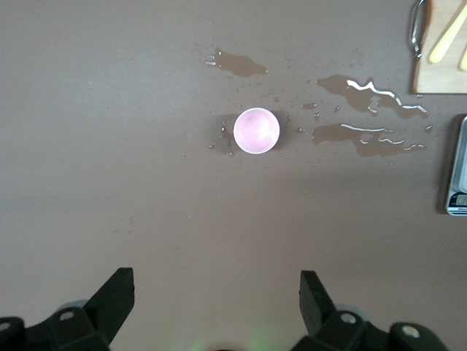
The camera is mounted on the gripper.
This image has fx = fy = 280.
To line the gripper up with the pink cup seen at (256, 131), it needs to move 47 mm to the right.
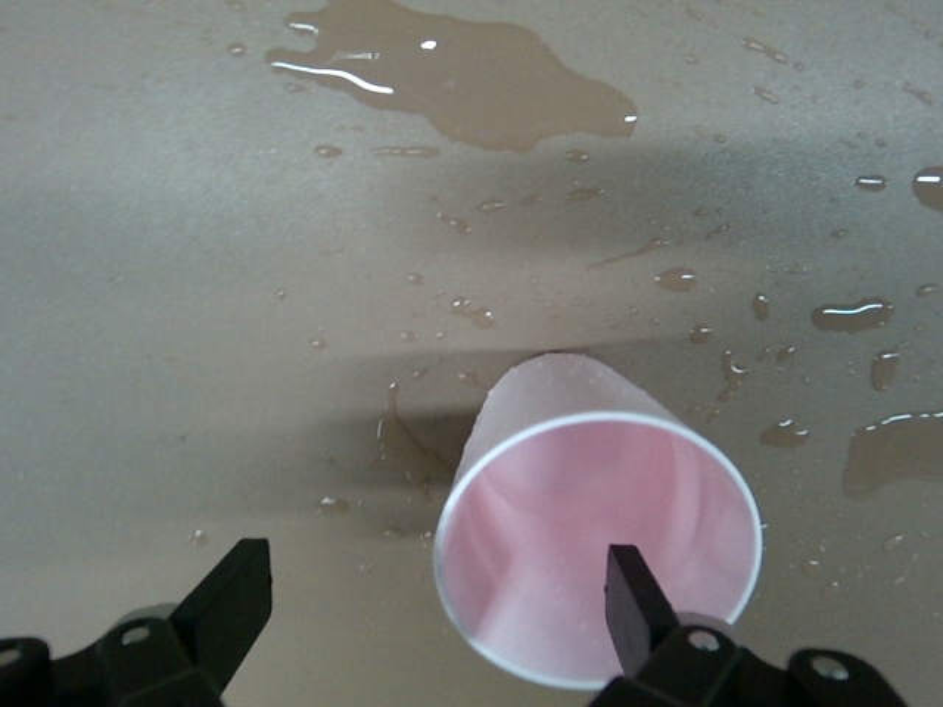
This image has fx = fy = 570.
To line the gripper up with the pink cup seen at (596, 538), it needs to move 51 mm to the right.
